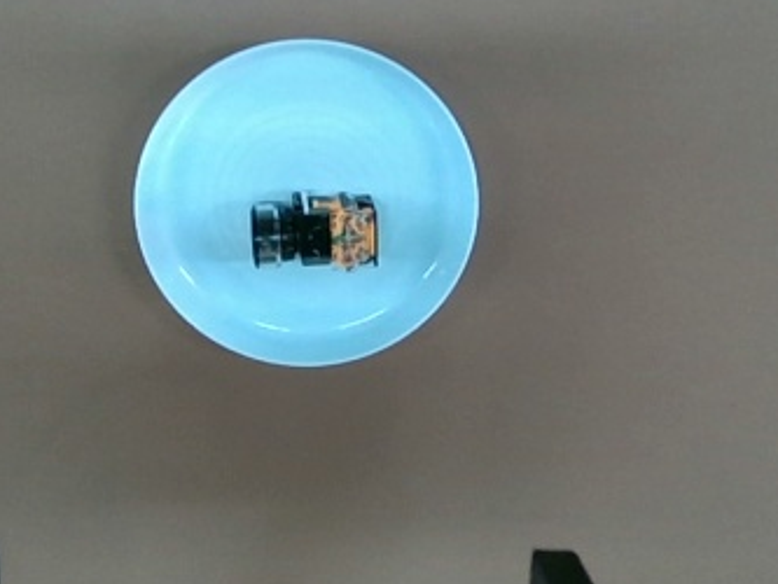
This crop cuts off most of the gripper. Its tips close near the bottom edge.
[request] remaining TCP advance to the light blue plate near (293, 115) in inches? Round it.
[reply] 13 inches along the approach axis.
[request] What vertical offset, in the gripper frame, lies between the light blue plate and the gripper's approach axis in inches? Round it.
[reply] Approximately 4 inches up.
